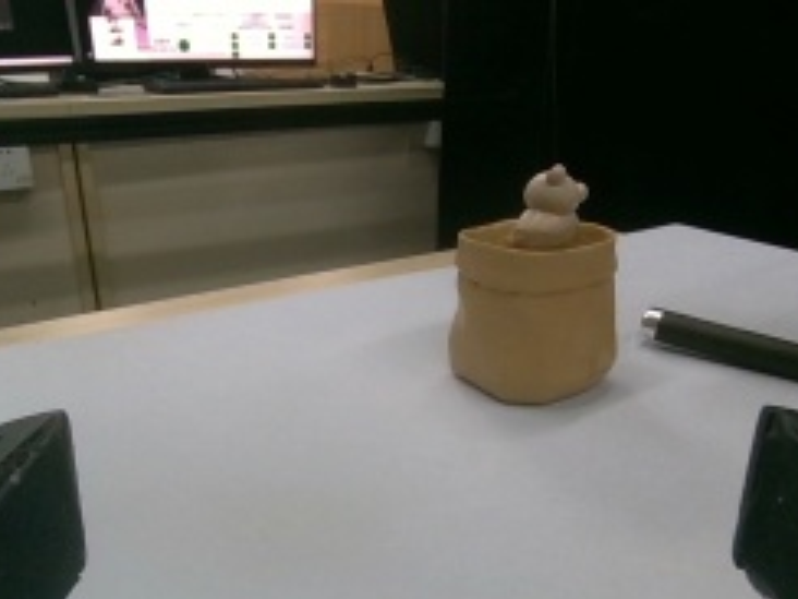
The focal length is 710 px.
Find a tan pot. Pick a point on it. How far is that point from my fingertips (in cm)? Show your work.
Where the fingertips would meet: pixel (398, 441), depth ≈ 11.4 cm
Tan pot: pixel (531, 338), depth ≈ 33.1 cm
Ahead = object depth − fingertip depth = 33.1 − 11.4 = 21.7 cm
Right of the fingertips ≈ 8.1 cm
Down from the fingertips ≈ -3.3 cm
Straight-line distance = √(ahead² + right² + down²) = √(21.7² + 8.1² + (-3.3)²) = 23.4 cm
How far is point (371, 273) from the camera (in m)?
0.625
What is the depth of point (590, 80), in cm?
136.9
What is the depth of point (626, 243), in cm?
62.0
